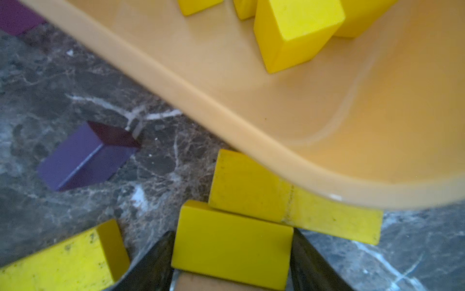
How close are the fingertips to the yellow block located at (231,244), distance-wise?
13 mm

